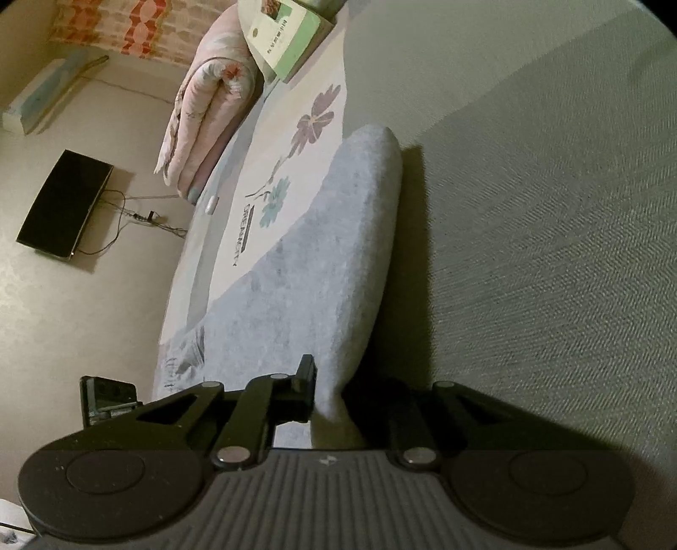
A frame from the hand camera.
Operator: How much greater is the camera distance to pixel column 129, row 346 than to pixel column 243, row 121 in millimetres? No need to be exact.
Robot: 614 millimeters
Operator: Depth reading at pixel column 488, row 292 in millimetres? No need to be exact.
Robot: 107 millimeters
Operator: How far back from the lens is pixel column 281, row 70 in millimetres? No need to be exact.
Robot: 533 millimeters
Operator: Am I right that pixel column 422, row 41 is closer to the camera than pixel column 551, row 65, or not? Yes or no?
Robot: no
